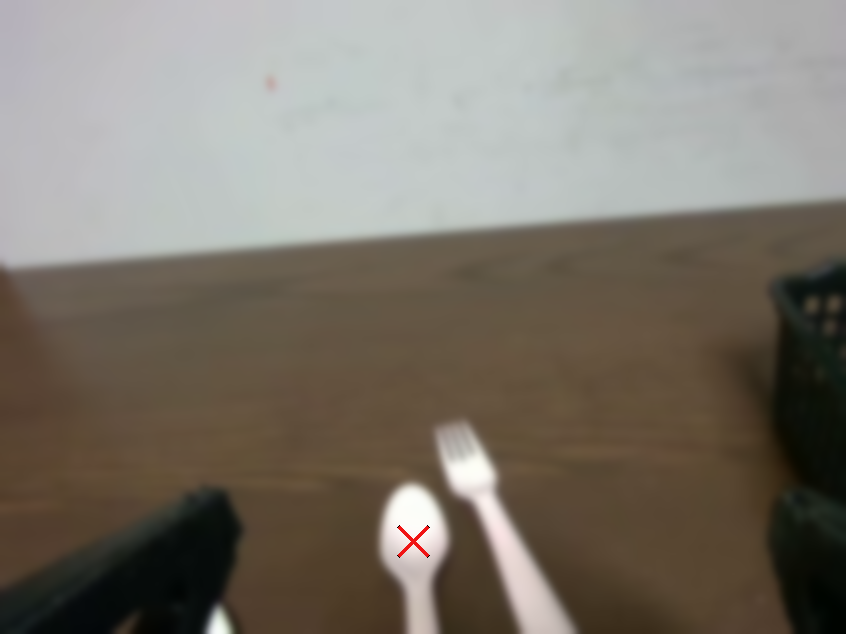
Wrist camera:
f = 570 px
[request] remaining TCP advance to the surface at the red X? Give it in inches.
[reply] 5.2 inches.
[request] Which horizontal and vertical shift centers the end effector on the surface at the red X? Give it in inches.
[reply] Left: 1.6 inches; down: 5.9 inches.
